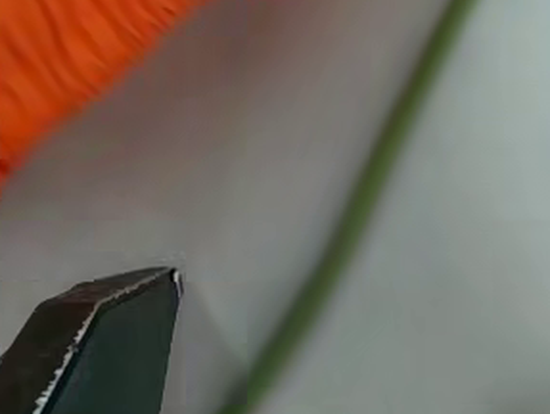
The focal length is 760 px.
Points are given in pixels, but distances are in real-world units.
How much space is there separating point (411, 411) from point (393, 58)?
55 millimetres

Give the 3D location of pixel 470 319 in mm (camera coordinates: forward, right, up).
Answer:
(113, 30, -17)

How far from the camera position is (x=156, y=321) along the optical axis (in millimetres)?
88

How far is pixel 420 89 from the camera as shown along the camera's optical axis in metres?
0.12

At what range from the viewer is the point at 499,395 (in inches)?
4.34

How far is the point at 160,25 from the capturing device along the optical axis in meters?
0.09

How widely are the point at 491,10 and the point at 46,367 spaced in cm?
9.3

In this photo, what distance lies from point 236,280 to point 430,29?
5.2 cm

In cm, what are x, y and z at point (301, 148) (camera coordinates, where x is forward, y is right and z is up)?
(11.5, 0.4, 0.9)

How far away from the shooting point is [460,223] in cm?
11.6

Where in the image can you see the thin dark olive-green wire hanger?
(389, 165)

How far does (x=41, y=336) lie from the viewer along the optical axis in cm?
7.3

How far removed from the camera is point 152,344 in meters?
0.09

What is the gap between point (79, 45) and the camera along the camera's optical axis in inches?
3.57

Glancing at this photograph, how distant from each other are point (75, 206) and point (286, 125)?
0.03 metres
